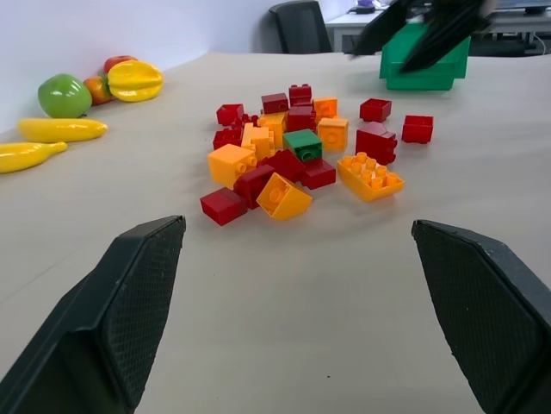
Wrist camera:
Before I pick it up, is the green block seen at (303,142) wider than 0.018 m?
=> Yes
From where this photo was taken, how far away is the green block seen at (303,142)? Answer in m. Just the number.
=> 0.326
